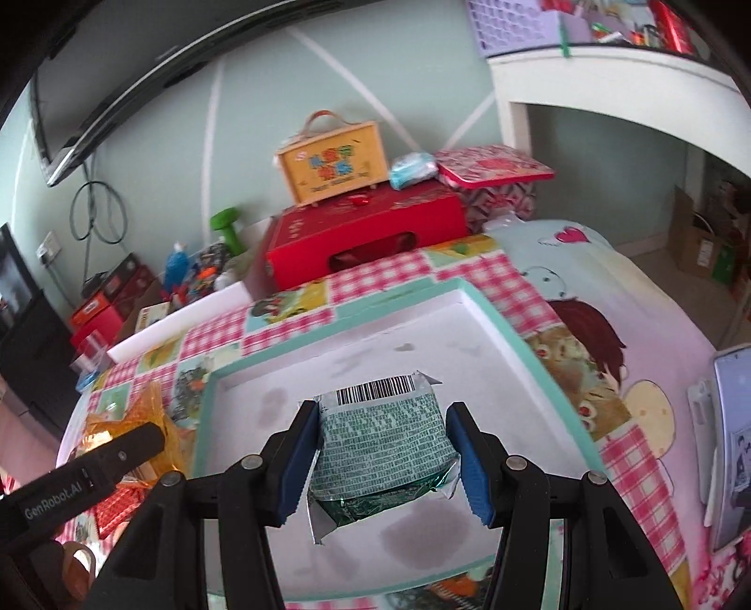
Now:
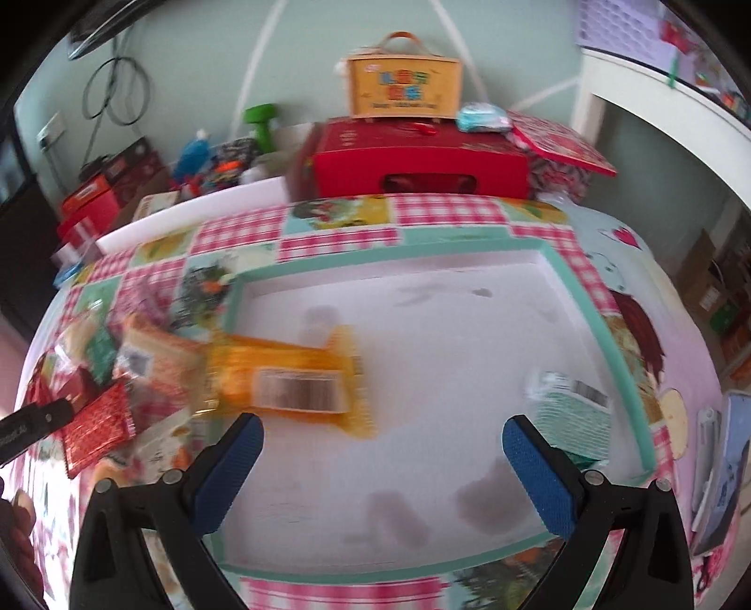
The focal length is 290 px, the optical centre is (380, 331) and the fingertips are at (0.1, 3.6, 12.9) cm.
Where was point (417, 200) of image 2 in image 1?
[350, 275]
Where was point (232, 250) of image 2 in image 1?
[209, 353]
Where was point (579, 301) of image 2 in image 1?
[500, 328]
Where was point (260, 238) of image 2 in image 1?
[229, 339]
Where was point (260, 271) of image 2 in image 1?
[227, 368]
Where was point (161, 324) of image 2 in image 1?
[164, 418]
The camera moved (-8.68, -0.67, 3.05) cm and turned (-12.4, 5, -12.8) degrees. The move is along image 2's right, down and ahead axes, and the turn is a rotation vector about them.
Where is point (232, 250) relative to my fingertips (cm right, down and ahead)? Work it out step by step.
Same point in image 1: (209, 353)
Lens distortion: too large to triangulate
Depth by eye ~ 28.4 cm
Right of the camera ~ -16.6 cm
Down from the camera ~ -9.0 cm
From the fingertips = (right, down, depth) - fingertips = (-16.6, -9.0, 28.4) - (0.1, 3.6, 12.9) = (-16.7, -12.6, 15.5) cm
Is that point where the fingertips would close? no
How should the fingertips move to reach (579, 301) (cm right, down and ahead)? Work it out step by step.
Same point in image 1: (500, 328)
Lens distortion: too large to triangulate
Depth by eye ~ 20.9 cm
Right of the camera ~ 17.4 cm
Down from the camera ~ -2.6 cm
From the fingertips = (right, down, depth) - fingertips = (17.4, -2.6, 20.9) - (0.1, 3.6, 12.9) = (17.3, -6.2, 8.0) cm
Is that point where the fingertips would close? no
